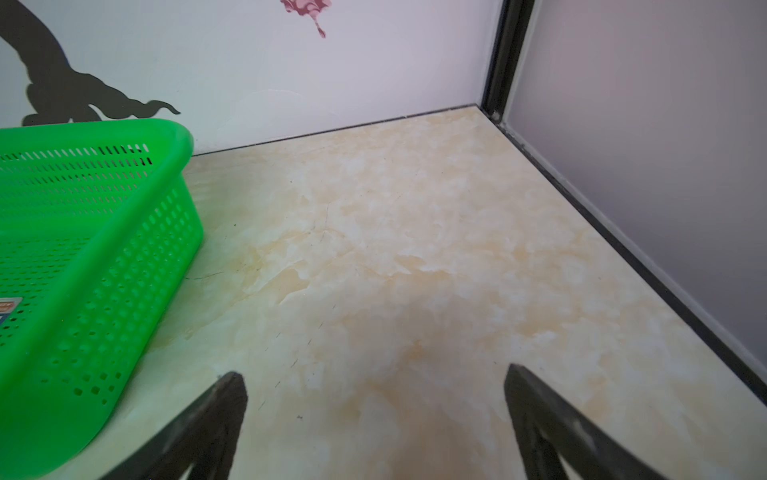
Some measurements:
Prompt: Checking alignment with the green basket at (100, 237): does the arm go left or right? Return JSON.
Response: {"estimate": "left"}

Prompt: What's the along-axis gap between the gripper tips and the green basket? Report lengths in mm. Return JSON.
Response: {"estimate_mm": 77}

